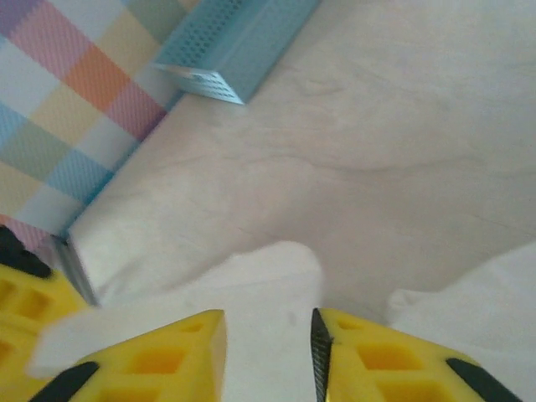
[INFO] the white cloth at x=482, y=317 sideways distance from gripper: 0.172m to the right.
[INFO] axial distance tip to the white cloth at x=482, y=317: 0.125m.
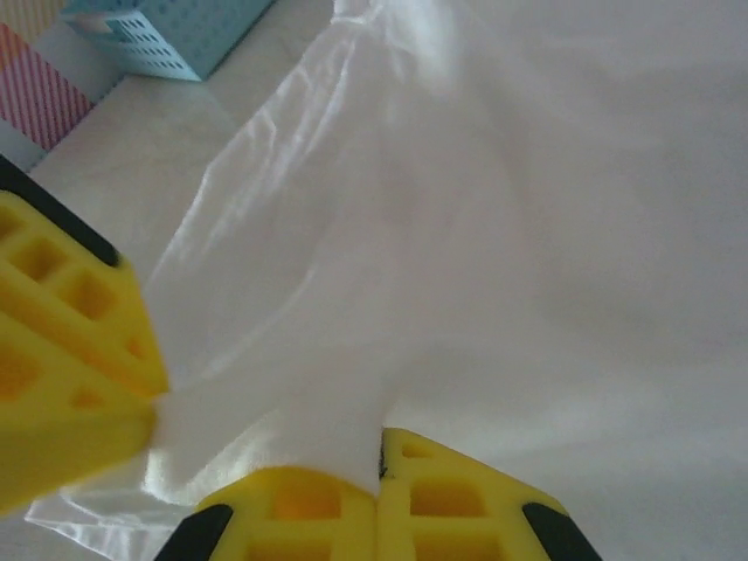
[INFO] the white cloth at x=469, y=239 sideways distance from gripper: 0.050m to the right.
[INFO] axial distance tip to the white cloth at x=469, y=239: 0.156m.
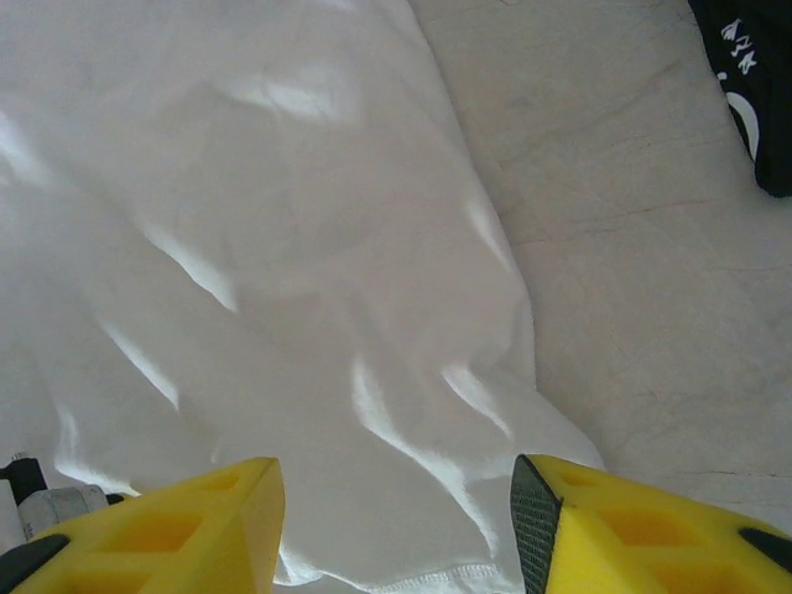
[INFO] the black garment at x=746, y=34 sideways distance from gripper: 0.148m to the right.
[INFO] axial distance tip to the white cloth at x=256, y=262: 0.198m.
